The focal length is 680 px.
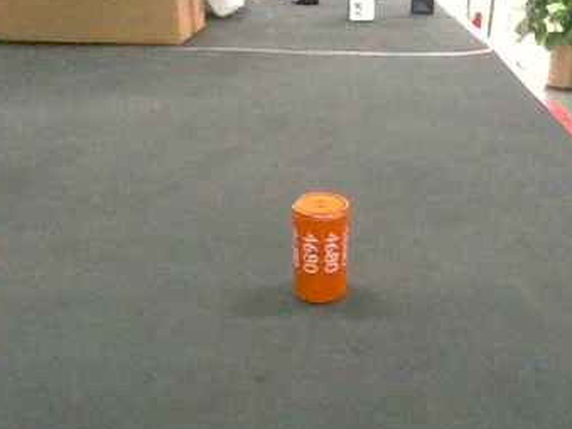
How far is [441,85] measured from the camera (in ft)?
4.252

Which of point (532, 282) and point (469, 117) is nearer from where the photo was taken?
point (532, 282)

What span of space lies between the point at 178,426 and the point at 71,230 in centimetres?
34.3

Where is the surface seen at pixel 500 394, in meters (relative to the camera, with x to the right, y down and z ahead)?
(0.144, 0.121, 0.438)

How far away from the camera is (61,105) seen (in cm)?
115.4

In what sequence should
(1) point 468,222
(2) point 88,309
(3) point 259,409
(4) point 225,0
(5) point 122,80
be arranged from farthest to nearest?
(4) point 225,0 → (5) point 122,80 → (1) point 468,222 → (2) point 88,309 → (3) point 259,409

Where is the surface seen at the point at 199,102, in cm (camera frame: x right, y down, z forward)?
(-14.6, -18.5, 117.5)

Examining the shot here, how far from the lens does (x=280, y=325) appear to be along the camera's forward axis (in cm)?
52.3

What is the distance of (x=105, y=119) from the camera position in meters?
1.076

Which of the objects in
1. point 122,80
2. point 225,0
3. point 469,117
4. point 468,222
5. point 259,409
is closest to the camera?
point 259,409

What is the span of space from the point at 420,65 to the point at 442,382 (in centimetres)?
111.3

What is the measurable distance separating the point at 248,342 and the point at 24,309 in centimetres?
19.1

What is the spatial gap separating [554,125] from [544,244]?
44.5 cm

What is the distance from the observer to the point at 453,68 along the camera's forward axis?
142.7 cm

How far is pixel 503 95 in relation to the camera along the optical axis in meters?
1.226

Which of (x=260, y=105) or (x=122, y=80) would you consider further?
(x=122, y=80)

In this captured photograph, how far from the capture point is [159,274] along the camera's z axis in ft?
1.981

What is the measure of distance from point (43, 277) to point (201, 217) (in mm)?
183

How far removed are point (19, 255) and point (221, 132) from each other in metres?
0.427

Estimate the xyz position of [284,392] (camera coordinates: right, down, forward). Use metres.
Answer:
(-0.002, 0.120, 0.444)

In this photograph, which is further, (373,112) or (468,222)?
(373,112)

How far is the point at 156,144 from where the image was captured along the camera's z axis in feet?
3.144

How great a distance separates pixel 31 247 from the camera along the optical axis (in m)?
0.661
